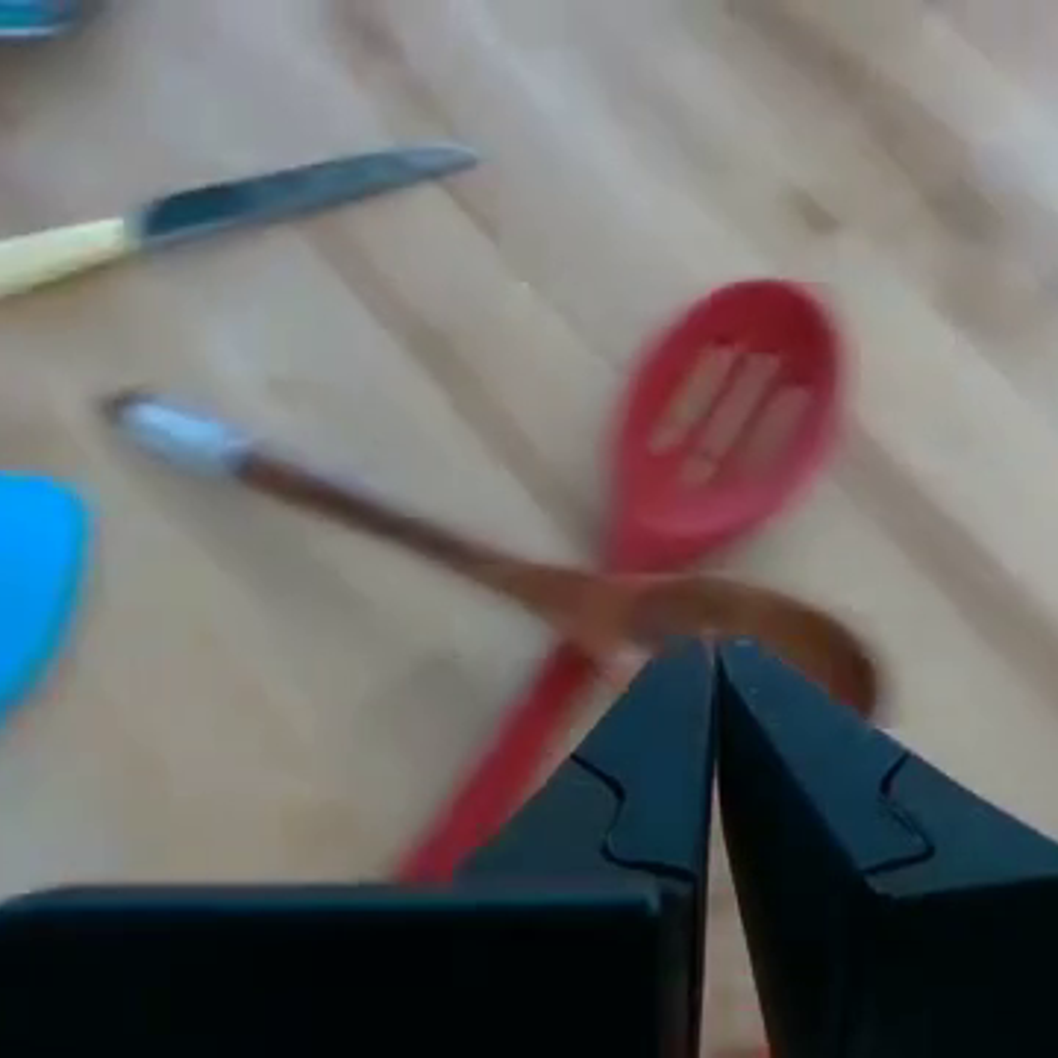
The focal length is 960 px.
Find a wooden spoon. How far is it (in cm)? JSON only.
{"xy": [618, 612], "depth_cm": 23.3}
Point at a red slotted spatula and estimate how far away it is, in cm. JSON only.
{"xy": [736, 386], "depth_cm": 26.9}
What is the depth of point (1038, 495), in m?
0.275
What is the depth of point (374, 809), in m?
0.240
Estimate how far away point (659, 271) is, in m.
0.293
